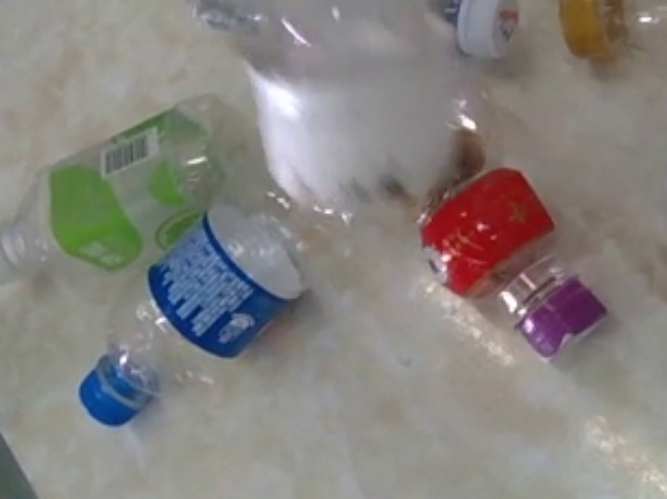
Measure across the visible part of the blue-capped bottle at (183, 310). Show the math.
Real size ≈ 5.6 cm
Endpoints: (147, 270), (231, 364)
Size in pixels = √((231 − 147)² + (364 − 270)²) = 126 px
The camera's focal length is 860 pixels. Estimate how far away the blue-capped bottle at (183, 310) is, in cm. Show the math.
Depth = focal length × real size ÷ size in pixels = 860 × 5.6 ÷ 126 = 38.2 cm
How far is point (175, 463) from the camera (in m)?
0.40
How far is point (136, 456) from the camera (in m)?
0.41
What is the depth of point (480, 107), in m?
0.41
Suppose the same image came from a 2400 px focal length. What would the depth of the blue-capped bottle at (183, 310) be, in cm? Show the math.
Depth = focal length × real size ÷ size in pixels = 2400 × 5.6 ÷ 126 = 106.7 cm
